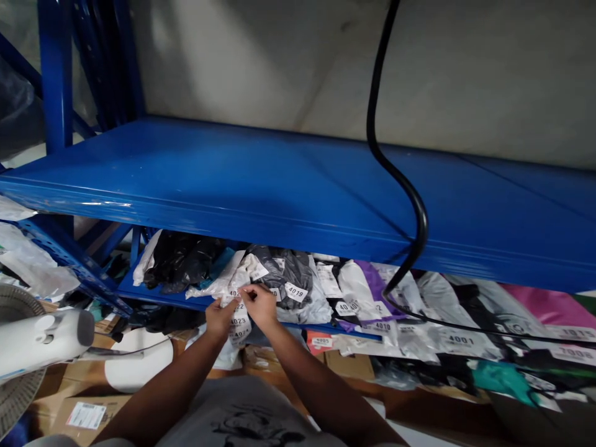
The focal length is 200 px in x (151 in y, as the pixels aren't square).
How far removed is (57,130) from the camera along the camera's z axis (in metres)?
0.167

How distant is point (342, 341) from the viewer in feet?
2.719

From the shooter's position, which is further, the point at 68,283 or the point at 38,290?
the point at 68,283

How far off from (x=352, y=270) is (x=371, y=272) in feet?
0.233

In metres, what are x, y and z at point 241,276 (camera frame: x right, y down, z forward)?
(-0.139, 0.187, 0.510)

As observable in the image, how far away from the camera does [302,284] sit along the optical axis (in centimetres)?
54.9

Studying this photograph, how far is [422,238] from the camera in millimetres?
229

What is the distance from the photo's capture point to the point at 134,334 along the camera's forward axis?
0.894 m

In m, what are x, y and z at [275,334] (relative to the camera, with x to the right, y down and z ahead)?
(-0.042, 0.285, 0.395)

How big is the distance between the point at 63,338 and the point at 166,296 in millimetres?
260

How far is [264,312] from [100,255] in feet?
1.401

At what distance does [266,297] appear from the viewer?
455mm

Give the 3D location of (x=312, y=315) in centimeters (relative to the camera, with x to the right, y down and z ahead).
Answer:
(3.0, 28.8, 52.0)

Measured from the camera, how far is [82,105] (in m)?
0.253

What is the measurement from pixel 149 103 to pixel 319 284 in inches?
28.44

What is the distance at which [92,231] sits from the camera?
1.175ft

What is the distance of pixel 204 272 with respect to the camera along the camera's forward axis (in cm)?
38.6

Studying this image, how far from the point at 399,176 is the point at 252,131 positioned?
35.8 cm

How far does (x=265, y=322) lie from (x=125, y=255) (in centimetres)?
78.0
